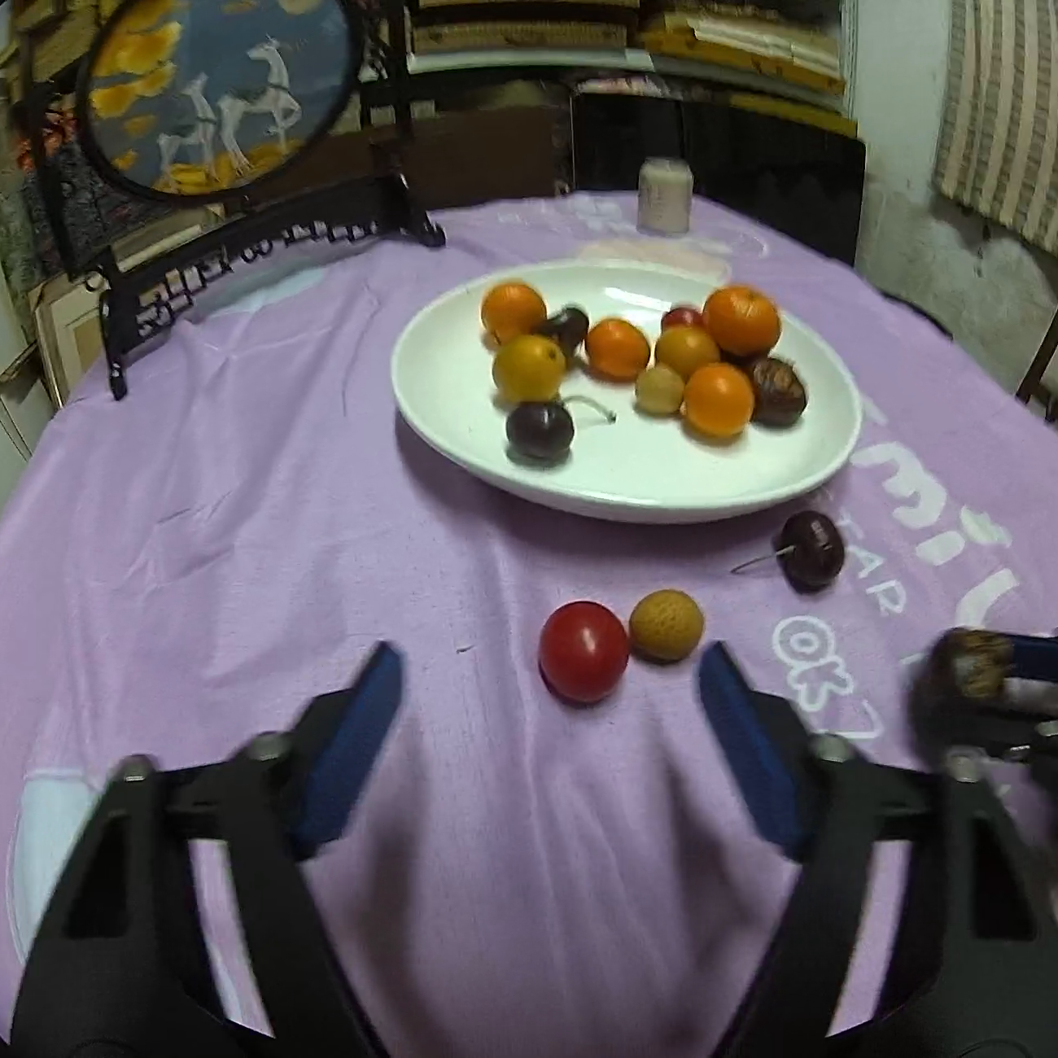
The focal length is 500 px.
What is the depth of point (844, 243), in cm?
124.3
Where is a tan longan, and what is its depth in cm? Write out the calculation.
Location: (667, 625)
Endpoints: (663, 589), (670, 664)
Apparent size = √((670 - 663)² + (664 - 589)²) = 75 px
Actual size ≈ 2.6 cm
Distance = focal length · actual size / apparent size = 500 · 2.6 / 75 = 17.3 cm
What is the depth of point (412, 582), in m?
0.192
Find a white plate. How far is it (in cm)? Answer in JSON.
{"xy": [818, 465], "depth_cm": 20.1}
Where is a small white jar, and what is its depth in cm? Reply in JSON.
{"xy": [663, 194], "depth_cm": 47.9}
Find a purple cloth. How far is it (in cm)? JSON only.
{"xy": [222, 530], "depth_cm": 20.5}
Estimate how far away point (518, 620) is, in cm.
17.9
